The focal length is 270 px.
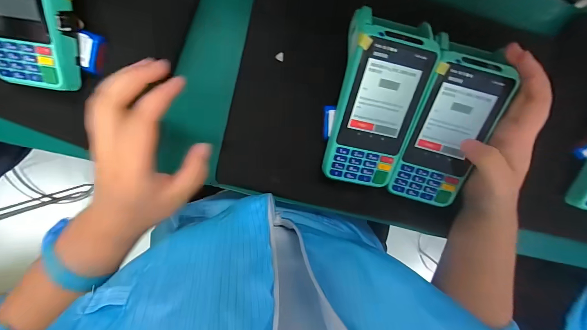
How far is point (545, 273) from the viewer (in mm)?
556

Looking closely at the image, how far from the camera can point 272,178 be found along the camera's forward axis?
0.35 meters

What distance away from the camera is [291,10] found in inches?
12.76

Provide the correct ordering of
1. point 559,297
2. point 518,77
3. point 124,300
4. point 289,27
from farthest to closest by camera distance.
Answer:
point 559,297 → point 289,27 → point 518,77 → point 124,300

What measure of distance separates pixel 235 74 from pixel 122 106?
0.13 metres

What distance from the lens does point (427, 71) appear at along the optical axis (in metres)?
0.25

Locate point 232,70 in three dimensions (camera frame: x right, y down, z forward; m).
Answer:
(-0.065, -0.101, 0.291)

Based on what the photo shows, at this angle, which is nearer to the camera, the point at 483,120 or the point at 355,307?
the point at 355,307

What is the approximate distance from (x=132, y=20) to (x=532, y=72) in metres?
0.37

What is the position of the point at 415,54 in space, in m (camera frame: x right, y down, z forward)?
(0.109, -0.099, 0.245)

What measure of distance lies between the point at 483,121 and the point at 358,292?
0.658 feet

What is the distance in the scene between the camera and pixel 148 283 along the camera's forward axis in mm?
187

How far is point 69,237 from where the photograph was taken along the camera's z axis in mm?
228

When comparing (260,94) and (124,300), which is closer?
(124,300)

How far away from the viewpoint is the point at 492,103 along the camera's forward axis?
0.837ft

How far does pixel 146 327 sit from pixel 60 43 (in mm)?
248

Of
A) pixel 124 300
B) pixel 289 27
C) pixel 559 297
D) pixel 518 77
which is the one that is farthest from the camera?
pixel 559 297

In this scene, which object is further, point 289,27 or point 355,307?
point 289,27

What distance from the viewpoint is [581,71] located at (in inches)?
13.47

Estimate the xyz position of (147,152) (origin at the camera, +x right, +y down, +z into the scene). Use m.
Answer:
(-0.107, -0.009, 0.200)

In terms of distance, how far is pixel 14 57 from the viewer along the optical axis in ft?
0.82

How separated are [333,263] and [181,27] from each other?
279 millimetres

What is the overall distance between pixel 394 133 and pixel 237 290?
0.20m
